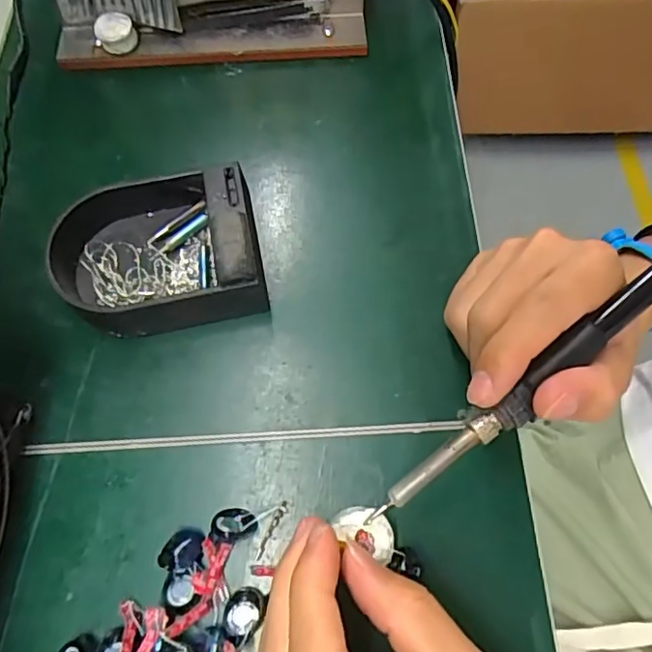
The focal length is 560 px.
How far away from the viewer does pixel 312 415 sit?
0.281 metres

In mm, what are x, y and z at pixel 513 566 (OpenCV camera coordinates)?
(87, 109, 266)

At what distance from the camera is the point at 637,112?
1132 millimetres

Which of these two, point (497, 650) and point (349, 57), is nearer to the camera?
point (497, 650)

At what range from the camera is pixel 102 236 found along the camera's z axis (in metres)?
0.314

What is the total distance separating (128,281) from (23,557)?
130 millimetres

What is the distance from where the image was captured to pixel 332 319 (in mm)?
301

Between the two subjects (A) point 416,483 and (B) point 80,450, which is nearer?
(A) point 416,483

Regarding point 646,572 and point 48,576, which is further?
point 646,572

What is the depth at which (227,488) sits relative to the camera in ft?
0.894

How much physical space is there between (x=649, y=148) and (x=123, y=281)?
126.0cm

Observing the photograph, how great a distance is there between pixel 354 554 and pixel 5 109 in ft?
1.085

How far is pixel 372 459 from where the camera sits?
27.3 centimetres

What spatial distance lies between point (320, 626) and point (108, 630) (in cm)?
12.1

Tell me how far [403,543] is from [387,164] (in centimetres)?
20.6

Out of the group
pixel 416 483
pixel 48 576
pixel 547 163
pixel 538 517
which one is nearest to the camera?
pixel 416 483

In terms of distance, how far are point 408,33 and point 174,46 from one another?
0.519 feet

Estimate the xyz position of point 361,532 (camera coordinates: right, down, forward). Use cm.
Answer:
(1.5, 8.2, 23.7)

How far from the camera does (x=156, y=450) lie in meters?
0.279

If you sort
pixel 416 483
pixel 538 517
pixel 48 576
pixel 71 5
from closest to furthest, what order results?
pixel 416 483
pixel 48 576
pixel 71 5
pixel 538 517

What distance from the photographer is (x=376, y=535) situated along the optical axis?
237mm

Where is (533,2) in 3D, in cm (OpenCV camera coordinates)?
(38.6, -60.2, 97.2)

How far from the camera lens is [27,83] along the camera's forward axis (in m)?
0.364
